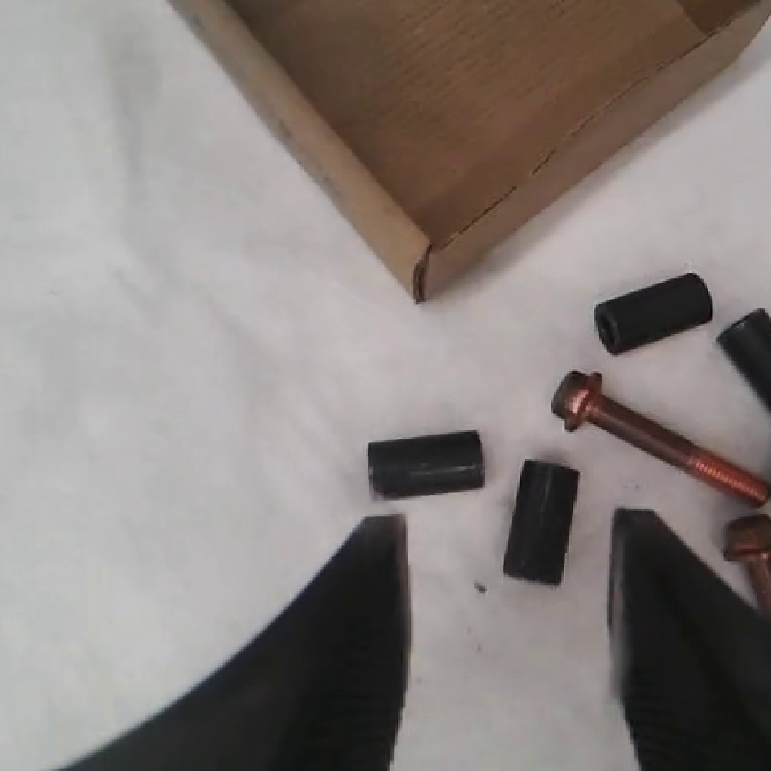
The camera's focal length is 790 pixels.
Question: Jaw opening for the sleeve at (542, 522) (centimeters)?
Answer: 2

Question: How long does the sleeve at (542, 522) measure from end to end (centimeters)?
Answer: 3

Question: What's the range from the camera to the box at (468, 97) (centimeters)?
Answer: 26

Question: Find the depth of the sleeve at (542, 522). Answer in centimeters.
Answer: 23

